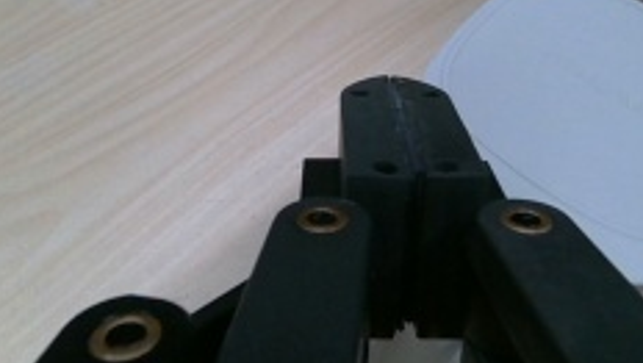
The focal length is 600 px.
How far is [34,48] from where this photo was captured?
284mm

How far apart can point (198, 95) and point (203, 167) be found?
39 mm

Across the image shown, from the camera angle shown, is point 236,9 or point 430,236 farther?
point 236,9

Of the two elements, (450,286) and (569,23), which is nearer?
(450,286)

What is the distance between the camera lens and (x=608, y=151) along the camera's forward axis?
13.0 centimetres

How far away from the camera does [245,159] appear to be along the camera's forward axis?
26.0 centimetres

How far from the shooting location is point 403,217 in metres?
0.09

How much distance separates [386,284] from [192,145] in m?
0.19

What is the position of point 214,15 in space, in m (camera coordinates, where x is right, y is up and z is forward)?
(-0.054, 0.085, 0.303)

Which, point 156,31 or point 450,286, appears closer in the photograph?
point 450,286

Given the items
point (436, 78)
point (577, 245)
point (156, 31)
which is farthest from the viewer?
point (156, 31)

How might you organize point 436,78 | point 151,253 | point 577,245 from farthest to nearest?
1. point 151,253
2. point 436,78
3. point 577,245

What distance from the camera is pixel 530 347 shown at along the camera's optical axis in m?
0.06

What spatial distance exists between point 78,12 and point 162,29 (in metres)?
0.04

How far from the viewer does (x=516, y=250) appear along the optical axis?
0.229ft

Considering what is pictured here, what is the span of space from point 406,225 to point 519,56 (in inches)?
3.05

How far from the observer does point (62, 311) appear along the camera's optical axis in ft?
0.73

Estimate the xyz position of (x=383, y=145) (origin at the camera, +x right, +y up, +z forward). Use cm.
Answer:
(1.0, 0.6, 9.2)

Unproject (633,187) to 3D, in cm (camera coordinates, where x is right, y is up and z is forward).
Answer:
(6.7, -0.1, 12.6)

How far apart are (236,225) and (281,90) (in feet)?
0.24

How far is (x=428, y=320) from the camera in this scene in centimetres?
8.8

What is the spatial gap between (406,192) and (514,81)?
0.227ft

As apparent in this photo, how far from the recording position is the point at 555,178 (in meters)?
0.13
